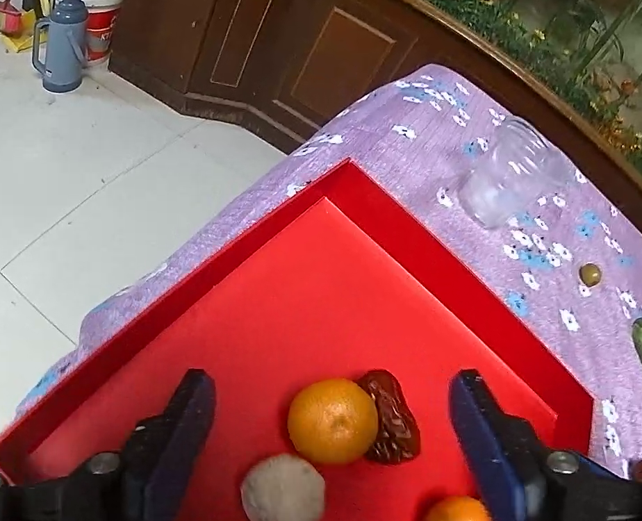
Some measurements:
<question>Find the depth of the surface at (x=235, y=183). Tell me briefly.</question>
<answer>The depth of the surface at (x=235, y=183) is 136.1 centimeters.</answer>
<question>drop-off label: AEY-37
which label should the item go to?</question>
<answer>AEY-37</answer>
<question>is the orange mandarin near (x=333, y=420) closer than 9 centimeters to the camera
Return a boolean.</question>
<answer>false</answer>
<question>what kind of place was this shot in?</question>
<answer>Indoors, a tiled room with wood paneling</answer>
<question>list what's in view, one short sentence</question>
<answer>A red tray with two orange fruits, a wrinkled brown date-like item and a pale round item, plus a clear plastic container, a small olive-green round item, a flowered cloth and a blue-grey jug on the floor.</answer>
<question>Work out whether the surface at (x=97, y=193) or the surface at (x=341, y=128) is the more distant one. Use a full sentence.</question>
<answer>Comparing the surface at (x=97, y=193) with the surface at (x=341, y=128), the object at greater depth is the surface at (x=97, y=193).</answer>
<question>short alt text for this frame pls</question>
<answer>Gripper over a red tray of fruit</answer>
